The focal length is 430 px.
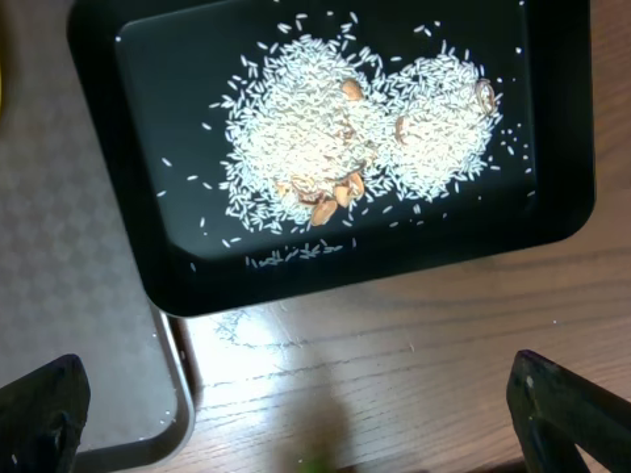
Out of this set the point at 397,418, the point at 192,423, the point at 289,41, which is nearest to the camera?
the point at 289,41

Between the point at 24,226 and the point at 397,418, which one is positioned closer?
the point at 24,226

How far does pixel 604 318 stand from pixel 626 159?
0.384 feet

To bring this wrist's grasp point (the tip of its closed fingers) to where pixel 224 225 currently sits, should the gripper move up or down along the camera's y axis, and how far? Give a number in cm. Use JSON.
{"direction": "up", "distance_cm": 4.2}

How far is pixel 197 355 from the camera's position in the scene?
12.01 inches

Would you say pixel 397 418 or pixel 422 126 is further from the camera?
pixel 397 418

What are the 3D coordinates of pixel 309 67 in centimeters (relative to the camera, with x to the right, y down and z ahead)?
(-0.4, -10.4, 26.1)

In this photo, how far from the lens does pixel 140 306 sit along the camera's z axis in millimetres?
289

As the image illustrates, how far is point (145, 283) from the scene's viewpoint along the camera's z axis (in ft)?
0.814

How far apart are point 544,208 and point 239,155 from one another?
0.205 meters

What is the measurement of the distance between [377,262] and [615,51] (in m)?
0.201

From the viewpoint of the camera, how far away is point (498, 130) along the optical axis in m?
0.283

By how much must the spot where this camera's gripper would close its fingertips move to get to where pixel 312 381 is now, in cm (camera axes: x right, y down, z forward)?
(0.3, 7.4, 22.4)

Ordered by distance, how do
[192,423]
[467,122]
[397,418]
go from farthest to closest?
1. [397,418]
2. [192,423]
3. [467,122]

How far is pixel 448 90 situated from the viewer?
0.273 metres

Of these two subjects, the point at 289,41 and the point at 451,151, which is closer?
the point at 289,41

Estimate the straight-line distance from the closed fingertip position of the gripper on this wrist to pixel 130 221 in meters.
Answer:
0.193

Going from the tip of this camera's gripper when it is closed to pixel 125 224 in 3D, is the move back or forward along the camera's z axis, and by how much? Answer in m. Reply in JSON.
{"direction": "forward", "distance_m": 0.151}

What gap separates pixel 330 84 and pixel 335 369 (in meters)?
0.200

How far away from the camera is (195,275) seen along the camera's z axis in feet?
0.936

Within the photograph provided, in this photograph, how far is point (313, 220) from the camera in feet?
0.935

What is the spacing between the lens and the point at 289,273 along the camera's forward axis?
0.939ft

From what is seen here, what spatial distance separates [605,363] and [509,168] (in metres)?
0.177

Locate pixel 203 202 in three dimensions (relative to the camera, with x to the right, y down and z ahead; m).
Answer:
(-0.074, -0.022, 0.275)

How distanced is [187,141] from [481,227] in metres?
0.204

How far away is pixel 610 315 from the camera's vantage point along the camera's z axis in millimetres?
328

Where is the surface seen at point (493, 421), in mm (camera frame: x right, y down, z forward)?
(139, 145, 342)
